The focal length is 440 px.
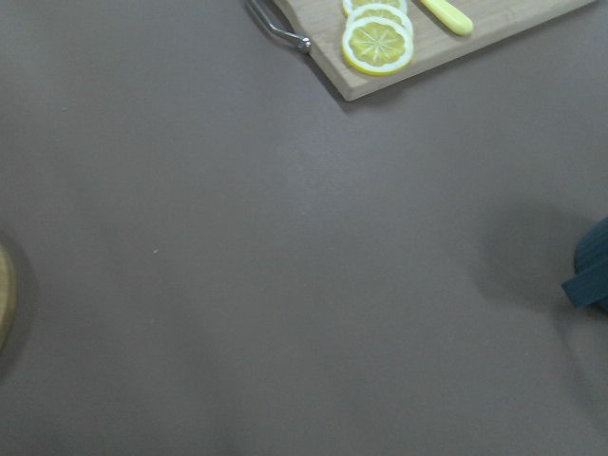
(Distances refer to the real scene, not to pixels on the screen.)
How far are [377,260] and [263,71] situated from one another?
187 mm

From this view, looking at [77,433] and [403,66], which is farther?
[403,66]

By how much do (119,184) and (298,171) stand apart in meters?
0.128

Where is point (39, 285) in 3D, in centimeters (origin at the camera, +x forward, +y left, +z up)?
(27.4, 16.5, -3.4)

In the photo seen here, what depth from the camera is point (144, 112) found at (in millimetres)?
340

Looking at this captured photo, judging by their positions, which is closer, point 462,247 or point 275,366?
point 275,366

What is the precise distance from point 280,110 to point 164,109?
9.0 cm

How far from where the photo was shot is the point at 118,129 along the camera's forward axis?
33.1cm

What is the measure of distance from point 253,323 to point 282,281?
33 millimetres

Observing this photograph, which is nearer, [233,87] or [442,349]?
[442,349]

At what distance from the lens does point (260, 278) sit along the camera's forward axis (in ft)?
0.946

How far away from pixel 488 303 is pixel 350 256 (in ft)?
0.317

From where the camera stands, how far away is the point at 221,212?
1.010 ft

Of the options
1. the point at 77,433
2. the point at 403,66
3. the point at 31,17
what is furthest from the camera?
the point at 31,17

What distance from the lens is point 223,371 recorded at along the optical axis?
261 mm

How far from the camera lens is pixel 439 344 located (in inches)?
10.97

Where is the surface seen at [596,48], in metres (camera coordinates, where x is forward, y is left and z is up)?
(0.417, -0.277, 0.173)

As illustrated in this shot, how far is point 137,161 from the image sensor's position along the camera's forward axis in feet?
1.051

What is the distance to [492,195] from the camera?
33.2 cm

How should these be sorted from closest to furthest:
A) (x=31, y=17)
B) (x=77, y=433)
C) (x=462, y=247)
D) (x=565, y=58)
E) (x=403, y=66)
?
(x=77, y=433) → (x=462, y=247) → (x=403, y=66) → (x=31, y=17) → (x=565, y=58)

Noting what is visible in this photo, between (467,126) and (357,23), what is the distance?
0.124m

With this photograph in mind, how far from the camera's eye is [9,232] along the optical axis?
28.8 cm

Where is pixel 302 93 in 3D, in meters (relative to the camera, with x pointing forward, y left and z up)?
(0.361, 0.002, 0.112)
